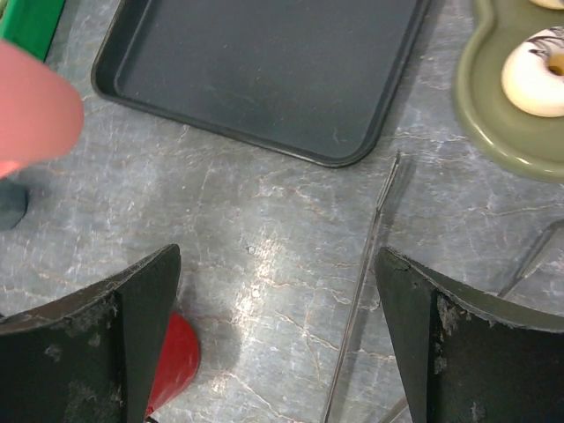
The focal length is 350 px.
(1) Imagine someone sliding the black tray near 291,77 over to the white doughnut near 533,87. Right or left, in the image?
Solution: right
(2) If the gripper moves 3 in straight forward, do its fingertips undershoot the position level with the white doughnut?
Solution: yes
